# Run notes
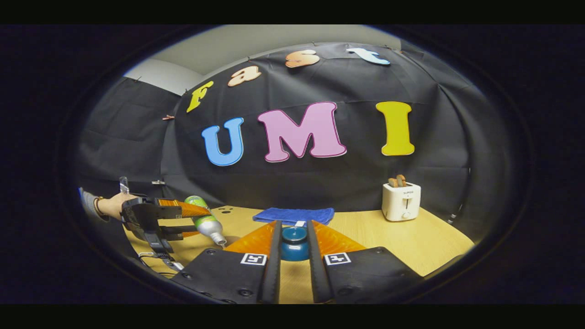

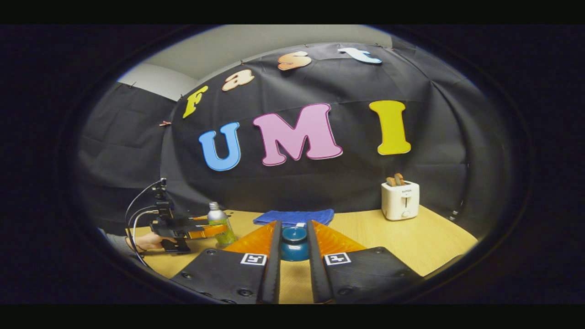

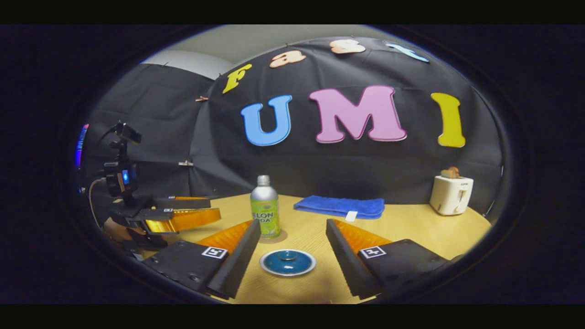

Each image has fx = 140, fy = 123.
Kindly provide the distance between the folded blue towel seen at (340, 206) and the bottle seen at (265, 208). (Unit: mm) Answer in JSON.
{"answer_mm": 332}
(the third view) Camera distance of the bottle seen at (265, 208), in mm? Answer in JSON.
{"answer_mm": 293}
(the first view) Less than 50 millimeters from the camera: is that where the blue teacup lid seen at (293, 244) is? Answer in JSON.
{"answer": false}
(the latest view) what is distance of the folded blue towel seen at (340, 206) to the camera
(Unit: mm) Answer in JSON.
{"answer_mm": 508}
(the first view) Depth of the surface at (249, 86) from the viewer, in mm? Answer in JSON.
{"answer_mm": 565}
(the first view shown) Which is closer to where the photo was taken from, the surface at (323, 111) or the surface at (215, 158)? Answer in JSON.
{"answer": "surface at (323, 111)"}
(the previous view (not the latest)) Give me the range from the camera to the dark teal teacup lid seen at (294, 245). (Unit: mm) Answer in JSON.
{"answer_mm": 110}
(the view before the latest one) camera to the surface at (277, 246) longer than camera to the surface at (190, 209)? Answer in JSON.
{"answer": false}
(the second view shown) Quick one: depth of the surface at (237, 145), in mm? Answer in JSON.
{"answer_mm": 681}
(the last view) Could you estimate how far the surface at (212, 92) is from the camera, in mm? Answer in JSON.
{"answer_mm": 820}
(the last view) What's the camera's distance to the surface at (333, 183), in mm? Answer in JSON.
{"answer_mm": 610}
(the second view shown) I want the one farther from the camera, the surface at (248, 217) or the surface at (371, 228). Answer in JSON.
{"answer": "surface at (248, 217)"}
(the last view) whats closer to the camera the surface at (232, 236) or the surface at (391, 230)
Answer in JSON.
{"answer": "surface at (232, 236)"}
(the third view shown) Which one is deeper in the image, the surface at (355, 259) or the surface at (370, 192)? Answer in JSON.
{"answer": "surface at (370, 192)"}
